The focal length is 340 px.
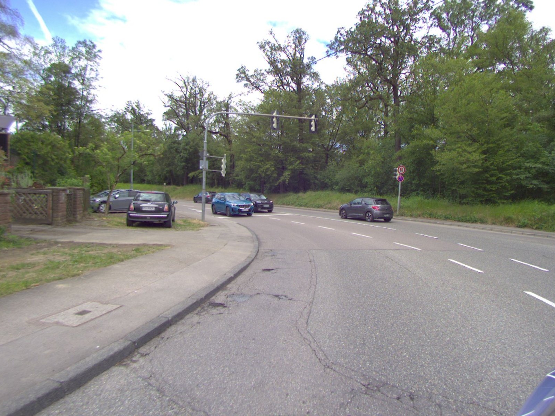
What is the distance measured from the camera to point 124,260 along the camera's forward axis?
6.63 m

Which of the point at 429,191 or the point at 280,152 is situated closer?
the point at 429,191

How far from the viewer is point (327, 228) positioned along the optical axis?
1615 cm

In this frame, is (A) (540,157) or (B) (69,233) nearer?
(B) (69,233)

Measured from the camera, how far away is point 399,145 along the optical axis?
113ft

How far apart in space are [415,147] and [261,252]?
75.2ft

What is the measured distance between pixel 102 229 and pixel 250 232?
5.24m

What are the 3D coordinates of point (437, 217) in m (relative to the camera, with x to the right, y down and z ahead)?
(10.20, 0.56, 21.79)

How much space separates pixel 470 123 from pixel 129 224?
20.3m

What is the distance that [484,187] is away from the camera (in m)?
21.2

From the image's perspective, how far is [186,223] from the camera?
14862 millimetres

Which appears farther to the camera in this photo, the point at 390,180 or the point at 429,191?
the point at 390,180

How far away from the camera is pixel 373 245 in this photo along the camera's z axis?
35.8ft

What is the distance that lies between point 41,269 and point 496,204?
22.5 metres

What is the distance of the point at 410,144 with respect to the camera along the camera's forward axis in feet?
86.7

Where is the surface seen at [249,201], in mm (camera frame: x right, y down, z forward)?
(-1926, -439, 24043)

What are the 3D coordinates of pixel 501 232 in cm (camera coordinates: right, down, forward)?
(1005, 107, 1535)

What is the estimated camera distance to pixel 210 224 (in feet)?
51.9

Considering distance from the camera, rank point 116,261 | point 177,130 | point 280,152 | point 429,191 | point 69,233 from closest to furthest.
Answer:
point 116,261, point 69,233, point 429,191, point 280,152, point 177,130

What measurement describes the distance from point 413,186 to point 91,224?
2633 centimetres

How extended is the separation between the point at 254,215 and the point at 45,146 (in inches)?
493

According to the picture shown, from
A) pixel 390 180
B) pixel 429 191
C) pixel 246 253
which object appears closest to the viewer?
pixel 246 253

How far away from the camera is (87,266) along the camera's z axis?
6.09 m
